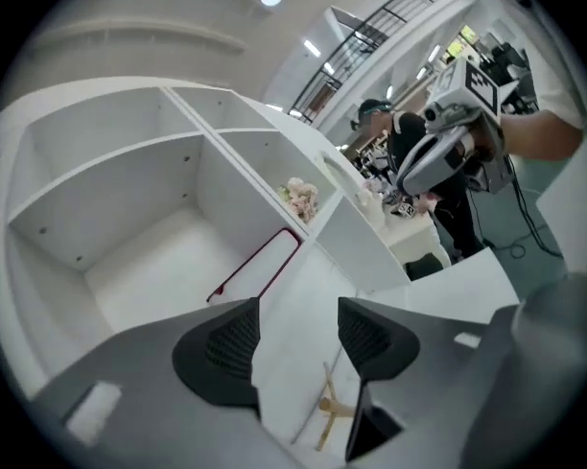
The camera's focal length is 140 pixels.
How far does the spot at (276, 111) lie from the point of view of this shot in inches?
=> It's about 52.4 inches away.
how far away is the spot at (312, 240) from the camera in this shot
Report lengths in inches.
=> About 10.8 inches.
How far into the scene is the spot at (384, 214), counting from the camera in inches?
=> 40.9 inches.
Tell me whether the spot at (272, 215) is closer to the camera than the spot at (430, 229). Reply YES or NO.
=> YES.
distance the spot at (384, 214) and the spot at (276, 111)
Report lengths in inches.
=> Around 61.7 inches.
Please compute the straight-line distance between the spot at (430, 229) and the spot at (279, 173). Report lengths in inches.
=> It's about 35.9 inches.
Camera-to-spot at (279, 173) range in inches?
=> Its depth is about 20.3 inches.
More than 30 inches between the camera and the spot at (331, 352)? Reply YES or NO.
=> NO.
